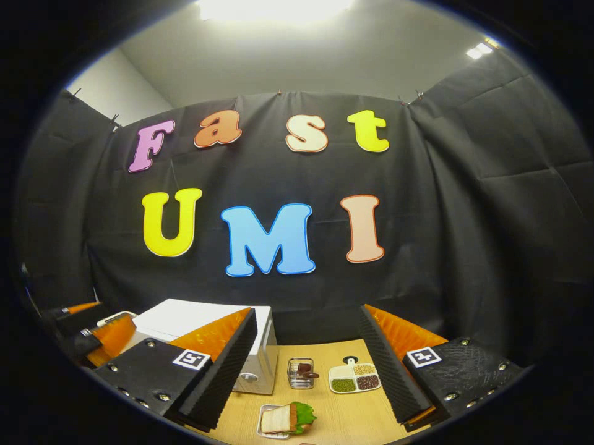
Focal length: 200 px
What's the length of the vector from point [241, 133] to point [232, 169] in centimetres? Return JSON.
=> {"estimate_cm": 19.3}
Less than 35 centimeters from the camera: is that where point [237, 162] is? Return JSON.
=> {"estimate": false}
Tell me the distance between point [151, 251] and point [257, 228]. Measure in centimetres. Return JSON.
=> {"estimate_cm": 50.0}
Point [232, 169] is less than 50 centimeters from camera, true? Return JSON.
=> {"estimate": false}
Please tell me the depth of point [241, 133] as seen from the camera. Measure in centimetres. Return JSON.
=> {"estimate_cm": 74.4}
